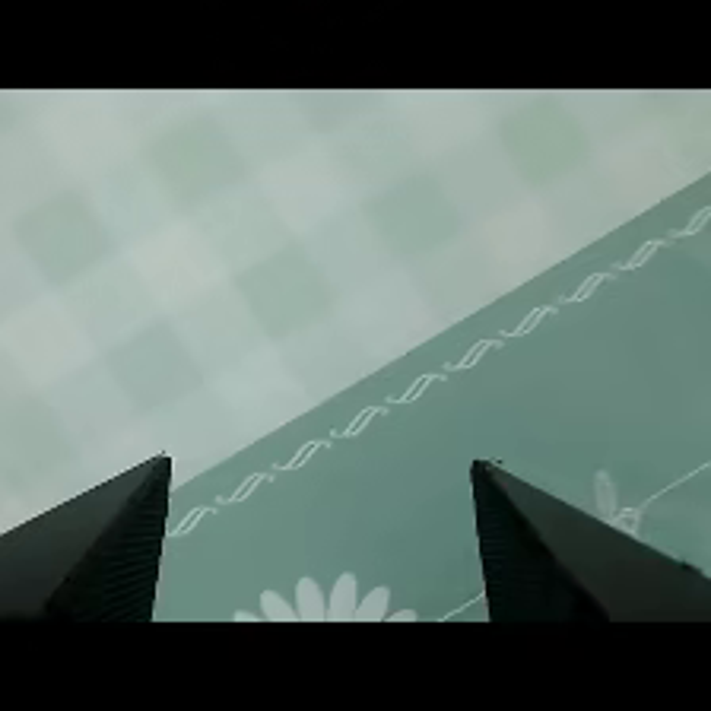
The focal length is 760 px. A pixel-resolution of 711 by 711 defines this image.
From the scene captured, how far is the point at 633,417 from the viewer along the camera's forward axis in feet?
1.322

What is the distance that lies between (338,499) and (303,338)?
0.086m

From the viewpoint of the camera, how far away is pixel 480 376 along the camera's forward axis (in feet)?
1.299

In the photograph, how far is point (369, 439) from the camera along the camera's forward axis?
394mm

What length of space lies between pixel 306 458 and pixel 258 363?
0.055 metres

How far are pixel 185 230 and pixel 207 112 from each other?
59 mm

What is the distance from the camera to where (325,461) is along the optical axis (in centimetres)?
39.3

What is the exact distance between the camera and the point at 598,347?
400 millimetres

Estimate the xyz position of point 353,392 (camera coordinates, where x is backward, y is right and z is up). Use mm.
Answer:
(-392, 12, -12)

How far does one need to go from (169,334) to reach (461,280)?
151 millimetres

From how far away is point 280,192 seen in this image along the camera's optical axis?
0.382 m

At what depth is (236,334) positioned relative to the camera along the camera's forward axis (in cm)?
38.5

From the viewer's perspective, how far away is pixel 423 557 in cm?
39.9

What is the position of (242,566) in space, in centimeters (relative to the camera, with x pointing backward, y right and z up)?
(-39.5, -4.6, -10.3)

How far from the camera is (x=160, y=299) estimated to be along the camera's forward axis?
381mm

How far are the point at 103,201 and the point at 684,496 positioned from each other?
337 mm

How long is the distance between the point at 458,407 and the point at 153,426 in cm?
15.6

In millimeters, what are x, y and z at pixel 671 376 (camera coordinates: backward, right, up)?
(-404, 180, -4)
